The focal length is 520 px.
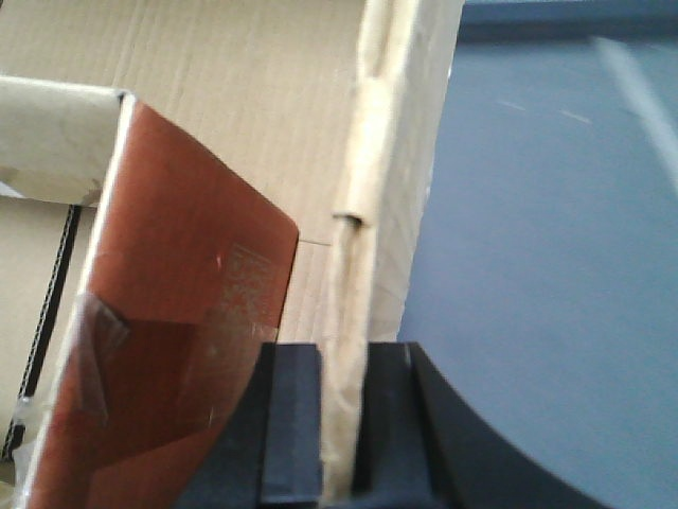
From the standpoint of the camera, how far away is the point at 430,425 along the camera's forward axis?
0.268 ft

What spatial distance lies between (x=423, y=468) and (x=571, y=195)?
25.62 inches

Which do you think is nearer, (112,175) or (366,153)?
(366,153)

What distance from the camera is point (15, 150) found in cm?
21.5

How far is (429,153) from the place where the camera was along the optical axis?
20.0 centimetres

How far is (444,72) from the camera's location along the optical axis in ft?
0.681

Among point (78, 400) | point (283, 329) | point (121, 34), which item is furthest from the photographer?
point (121, 34)

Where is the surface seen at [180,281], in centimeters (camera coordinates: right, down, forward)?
(-5.0, 1.4, 16.4)

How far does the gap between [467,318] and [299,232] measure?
350 millimetres

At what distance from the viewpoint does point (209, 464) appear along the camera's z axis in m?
0.075

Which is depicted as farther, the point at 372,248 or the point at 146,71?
the point at 146,71

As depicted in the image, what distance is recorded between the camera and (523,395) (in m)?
0.531

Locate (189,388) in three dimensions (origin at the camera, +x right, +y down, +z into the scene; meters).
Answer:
(-0.052, 0.053, 0.184)

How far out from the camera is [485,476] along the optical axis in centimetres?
6.7

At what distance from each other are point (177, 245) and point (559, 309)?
51.2cm

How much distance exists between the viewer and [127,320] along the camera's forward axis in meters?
0.140

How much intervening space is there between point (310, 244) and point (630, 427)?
403 millimetres

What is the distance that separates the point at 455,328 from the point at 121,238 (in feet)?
1.571

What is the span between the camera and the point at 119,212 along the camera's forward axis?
0.135m

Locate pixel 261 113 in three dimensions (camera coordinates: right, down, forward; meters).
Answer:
(-0.044, -0.071, 0.299)

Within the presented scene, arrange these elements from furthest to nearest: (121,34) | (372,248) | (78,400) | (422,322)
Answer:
(422,322), (121,34), (78,400), (372,248)

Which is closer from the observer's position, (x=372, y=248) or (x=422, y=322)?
(x=372, y=248)

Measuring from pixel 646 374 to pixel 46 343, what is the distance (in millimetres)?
524
